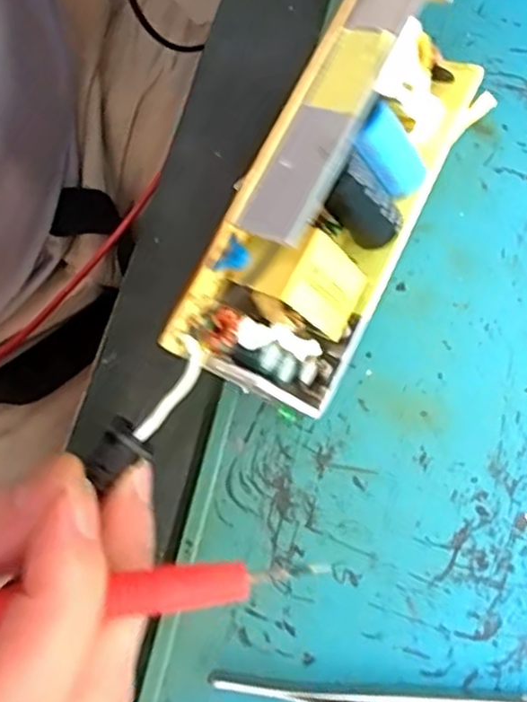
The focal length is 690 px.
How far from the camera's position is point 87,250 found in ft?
1.515

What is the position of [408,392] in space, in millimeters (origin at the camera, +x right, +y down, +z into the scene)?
(48, 13, 229)

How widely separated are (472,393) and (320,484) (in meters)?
0.057

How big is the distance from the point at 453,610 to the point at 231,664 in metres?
0.069

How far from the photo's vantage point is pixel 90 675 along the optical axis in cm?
16.8

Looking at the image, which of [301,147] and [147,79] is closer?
[301,147]

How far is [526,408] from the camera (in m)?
0.225

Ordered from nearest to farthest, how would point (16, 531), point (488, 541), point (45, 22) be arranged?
point (16, 531) < point (488, 541) < point (45, 22)

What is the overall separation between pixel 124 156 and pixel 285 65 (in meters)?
0.234

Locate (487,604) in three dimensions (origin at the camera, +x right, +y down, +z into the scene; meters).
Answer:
(0.070, 0.076, 0.220)

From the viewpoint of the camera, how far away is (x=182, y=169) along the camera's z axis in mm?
246

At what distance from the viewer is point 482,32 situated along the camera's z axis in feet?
0.783

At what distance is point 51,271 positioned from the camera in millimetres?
461

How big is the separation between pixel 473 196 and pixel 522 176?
0.063ft

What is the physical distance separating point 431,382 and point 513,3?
14.6 centimetres

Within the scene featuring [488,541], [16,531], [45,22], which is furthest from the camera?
[45,22]

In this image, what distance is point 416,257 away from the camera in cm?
23.3

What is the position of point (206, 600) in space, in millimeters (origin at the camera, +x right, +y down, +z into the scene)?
(-12, 55, 171)

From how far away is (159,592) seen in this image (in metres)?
0.170

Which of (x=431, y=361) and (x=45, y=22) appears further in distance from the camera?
(x=45, y=22)

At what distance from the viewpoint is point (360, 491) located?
0.745ft

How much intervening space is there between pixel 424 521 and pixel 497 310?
2.85 inches

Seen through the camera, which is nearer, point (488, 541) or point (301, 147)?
point (301, 147)
